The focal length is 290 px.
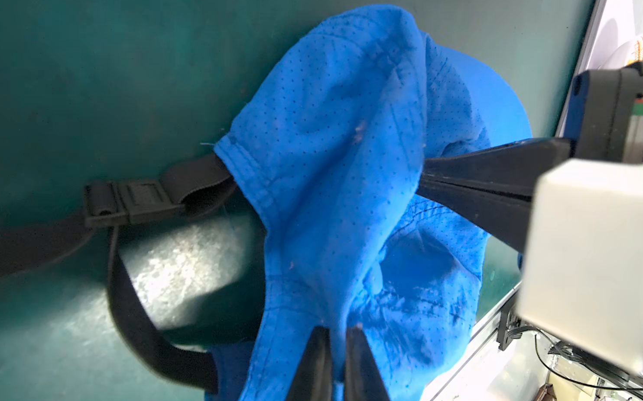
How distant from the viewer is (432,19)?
0.580 feet

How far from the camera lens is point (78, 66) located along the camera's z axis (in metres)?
0.091

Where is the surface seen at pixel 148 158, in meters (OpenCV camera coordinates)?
(-0.062, -0.015, 0.108)

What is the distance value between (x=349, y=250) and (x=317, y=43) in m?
0.075

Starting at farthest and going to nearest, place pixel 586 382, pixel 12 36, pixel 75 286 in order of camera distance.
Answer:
pixel 586 382
pixel 75 286
pixel 12 36

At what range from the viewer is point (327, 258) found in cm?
9.7

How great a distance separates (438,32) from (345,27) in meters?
0.111

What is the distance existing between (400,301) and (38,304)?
141 millimetres

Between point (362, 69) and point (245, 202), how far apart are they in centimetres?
7.4

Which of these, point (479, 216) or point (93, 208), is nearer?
point (93, 208)

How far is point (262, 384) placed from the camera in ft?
0.352

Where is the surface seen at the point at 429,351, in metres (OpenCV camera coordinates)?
(0.052, 0.068, 0.143)

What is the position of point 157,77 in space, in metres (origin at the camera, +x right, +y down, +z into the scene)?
(-0.057, -0.041, 0.103)

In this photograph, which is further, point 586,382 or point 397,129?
point 586,382

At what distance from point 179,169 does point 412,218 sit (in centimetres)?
11.8

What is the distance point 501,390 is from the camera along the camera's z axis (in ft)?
1.611

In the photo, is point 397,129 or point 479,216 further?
point 479,216

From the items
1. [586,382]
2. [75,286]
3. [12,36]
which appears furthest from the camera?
[586,382]

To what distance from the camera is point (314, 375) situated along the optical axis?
0.075 metres

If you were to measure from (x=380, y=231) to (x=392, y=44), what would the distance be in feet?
0.215

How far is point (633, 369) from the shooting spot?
0.062 m

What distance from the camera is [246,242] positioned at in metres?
0.141

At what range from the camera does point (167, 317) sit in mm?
128
